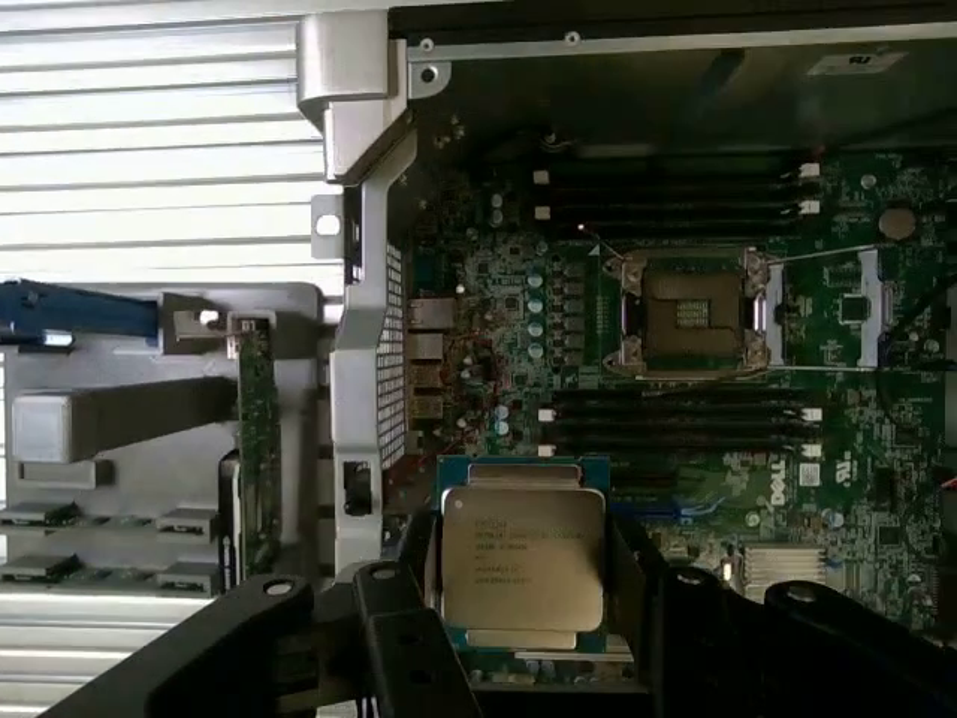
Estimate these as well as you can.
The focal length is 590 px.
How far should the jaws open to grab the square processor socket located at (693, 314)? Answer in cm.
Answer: around 8.0 cm
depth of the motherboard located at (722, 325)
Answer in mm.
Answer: around 342 mm
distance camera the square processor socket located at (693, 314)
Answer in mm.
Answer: around 344 mm
